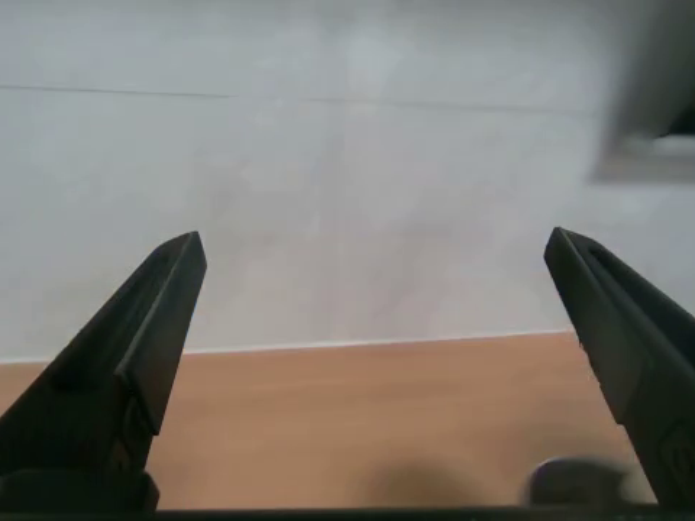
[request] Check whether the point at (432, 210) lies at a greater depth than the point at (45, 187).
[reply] Yep.
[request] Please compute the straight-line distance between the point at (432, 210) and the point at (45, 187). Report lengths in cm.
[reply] 53.4
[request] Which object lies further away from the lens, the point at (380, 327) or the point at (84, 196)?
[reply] point at (380, 327)
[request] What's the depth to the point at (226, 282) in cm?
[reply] 71.5
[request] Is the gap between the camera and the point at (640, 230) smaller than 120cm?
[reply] Yep.
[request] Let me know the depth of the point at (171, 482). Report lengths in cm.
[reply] 53.5
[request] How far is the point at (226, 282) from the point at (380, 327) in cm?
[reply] 27.5
